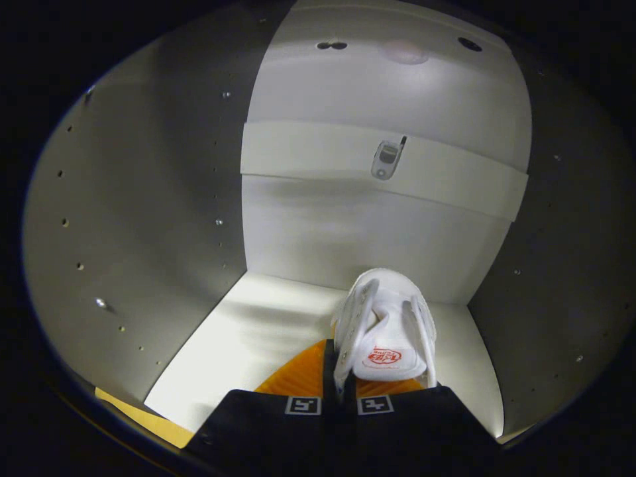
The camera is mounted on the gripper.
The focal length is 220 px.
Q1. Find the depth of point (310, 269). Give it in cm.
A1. Close to 27.7 cm.

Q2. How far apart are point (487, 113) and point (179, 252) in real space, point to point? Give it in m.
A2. I get 0.368 m.

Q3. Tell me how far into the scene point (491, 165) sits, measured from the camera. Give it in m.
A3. Roughly 0.174 m from the viewpoint.

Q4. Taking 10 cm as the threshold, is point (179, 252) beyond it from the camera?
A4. Yes.

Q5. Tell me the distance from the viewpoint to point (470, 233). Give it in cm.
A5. Maybe 21.3 cm.

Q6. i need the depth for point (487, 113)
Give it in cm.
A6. Point (487, 113) sits about 14.8 cm away.

